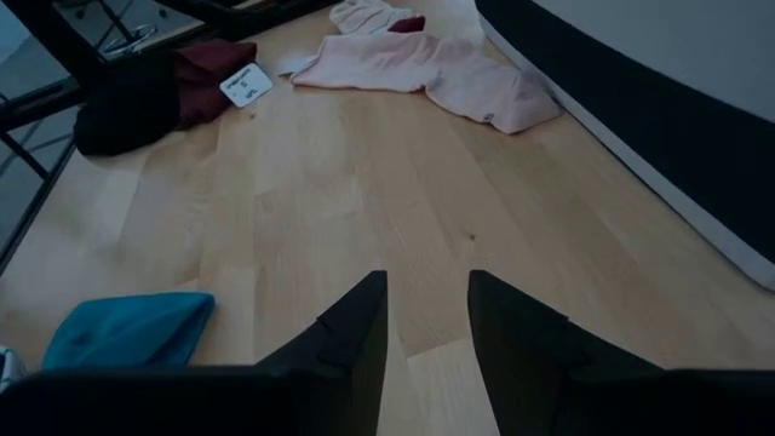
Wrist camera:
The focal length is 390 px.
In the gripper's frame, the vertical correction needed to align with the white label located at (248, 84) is 4.5 centimetres up.
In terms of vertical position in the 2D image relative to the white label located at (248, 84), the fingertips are further down.
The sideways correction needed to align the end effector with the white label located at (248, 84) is 17.3 centimetres to the left.
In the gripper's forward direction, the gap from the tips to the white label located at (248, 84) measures 37.4 centimetres.
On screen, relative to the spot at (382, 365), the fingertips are higher.
